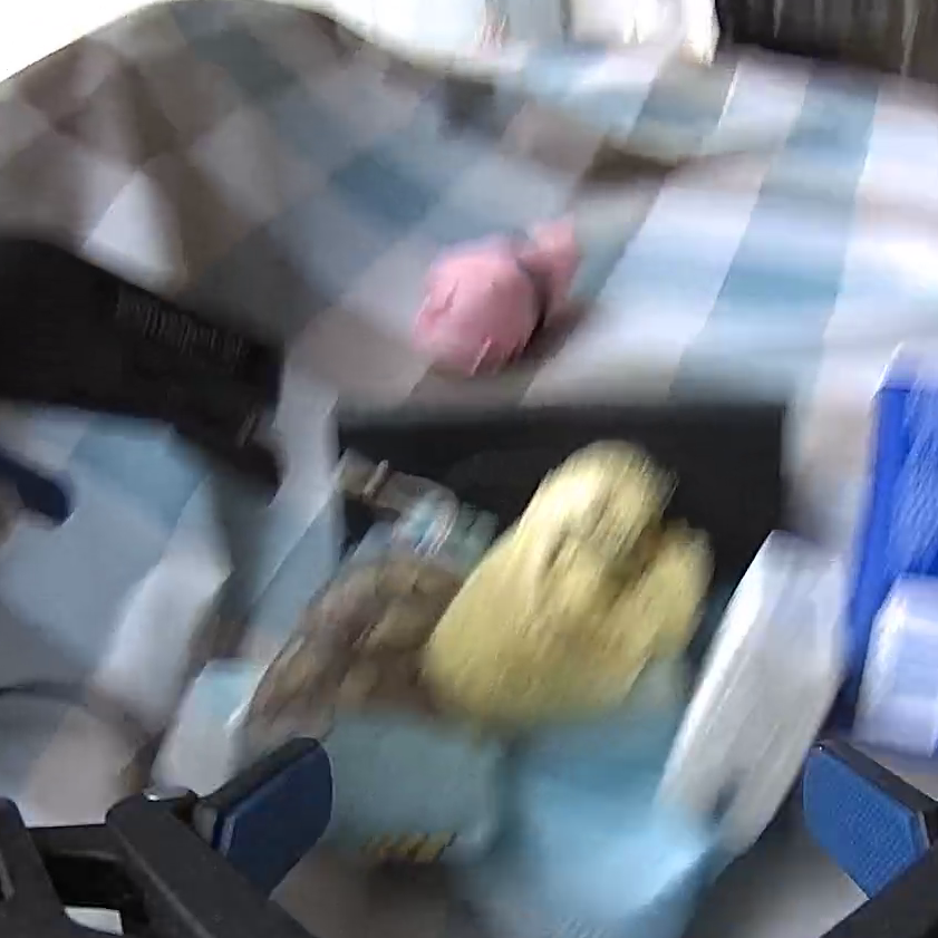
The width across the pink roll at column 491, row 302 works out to 79 millimeters.
